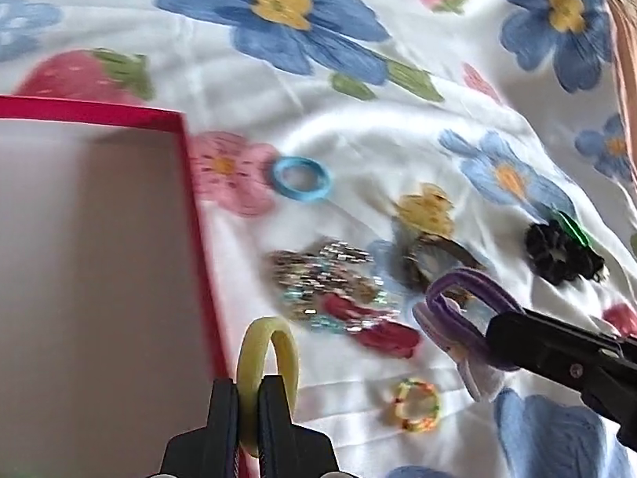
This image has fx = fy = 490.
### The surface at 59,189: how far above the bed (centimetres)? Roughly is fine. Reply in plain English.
It's 0cm up.

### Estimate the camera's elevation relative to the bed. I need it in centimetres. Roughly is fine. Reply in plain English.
The camera is at 19cm.

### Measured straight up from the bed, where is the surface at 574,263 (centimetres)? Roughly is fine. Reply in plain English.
Its height is 2cm.

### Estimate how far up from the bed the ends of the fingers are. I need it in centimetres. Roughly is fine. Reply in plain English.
The drop is 7cm.

